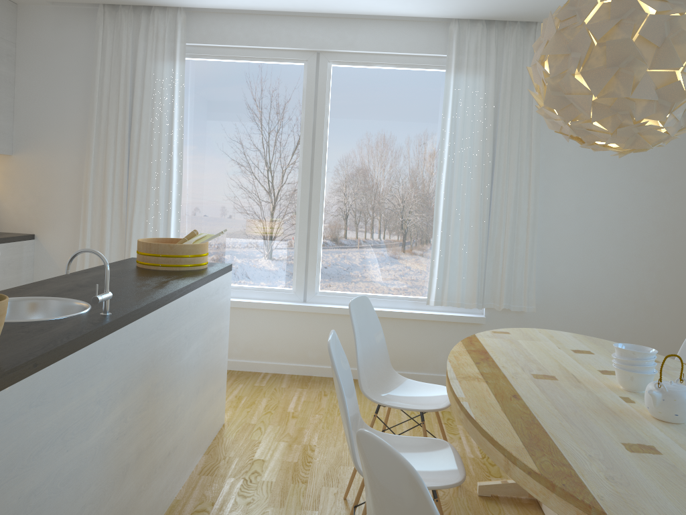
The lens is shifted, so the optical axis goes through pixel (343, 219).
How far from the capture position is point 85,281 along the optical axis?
8.51 ft

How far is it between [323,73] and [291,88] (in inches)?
11.0

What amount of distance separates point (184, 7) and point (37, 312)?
2.91 m

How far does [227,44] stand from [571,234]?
2.93 meters

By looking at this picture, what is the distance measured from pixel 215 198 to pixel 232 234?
31 cm

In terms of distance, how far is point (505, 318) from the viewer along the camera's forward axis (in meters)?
4.43

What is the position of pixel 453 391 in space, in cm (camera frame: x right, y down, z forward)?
(39, 61, 210)

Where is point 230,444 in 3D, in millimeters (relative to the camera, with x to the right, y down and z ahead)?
(-616, 1222, 3234)

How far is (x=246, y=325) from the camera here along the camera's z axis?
454 centimetres

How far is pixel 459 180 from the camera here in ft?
14.2

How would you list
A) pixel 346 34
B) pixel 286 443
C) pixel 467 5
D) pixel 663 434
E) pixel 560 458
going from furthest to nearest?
1. pixel 346 34
2. pixel 467 5
3. pixel 286 443
4. pixel 663 434
5. pixel 560 458

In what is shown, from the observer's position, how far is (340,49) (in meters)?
4.42

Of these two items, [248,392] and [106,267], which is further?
[248,392]

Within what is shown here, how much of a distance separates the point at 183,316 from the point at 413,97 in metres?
2.63

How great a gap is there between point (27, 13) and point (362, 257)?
3.17m

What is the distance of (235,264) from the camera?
15.2ft

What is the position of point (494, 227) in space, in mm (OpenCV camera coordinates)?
(1109, 56, 4333)

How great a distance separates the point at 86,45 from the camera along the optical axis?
4.52 m

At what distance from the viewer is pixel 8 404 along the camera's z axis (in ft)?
4.45

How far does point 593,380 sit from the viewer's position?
2.30 meters

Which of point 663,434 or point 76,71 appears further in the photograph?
point 76,71

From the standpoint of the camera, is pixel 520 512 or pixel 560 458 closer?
pixel 560 458

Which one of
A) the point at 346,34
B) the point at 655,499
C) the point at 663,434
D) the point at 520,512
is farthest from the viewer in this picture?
the point at 346,34
